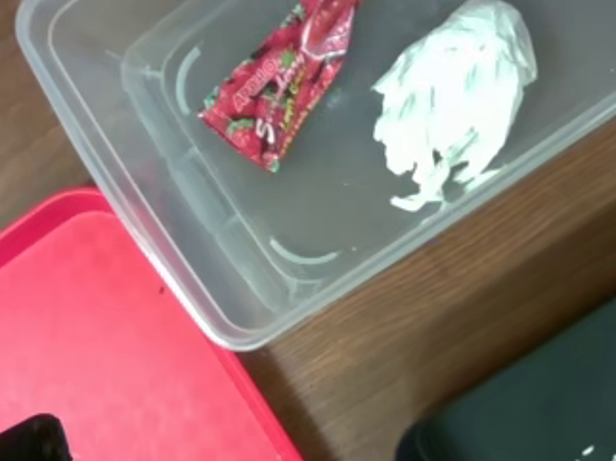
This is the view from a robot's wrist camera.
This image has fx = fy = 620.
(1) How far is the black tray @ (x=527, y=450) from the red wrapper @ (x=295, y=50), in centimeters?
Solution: They're about 25.3 centimeters apart.
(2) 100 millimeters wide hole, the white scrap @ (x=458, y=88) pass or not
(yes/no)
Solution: Yes.
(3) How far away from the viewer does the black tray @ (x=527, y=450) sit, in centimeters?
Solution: About 33.9 centimeters from the camera.
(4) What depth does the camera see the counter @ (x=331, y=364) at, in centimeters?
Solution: Close to 35.6 centimeters.
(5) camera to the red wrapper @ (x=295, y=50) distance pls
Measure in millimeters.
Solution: It's 339 millimeters away.
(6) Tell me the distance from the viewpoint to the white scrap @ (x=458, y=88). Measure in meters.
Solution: 0.317 meters.
